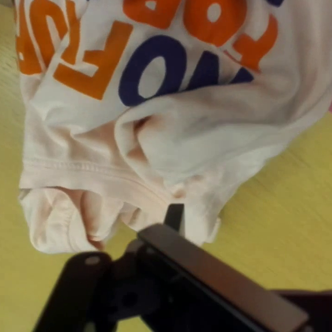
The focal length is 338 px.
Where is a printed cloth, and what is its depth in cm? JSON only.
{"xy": [193, 120], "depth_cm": 16.7}
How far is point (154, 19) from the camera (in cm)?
15.0
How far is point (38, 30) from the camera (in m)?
0.180
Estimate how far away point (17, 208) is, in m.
0.306
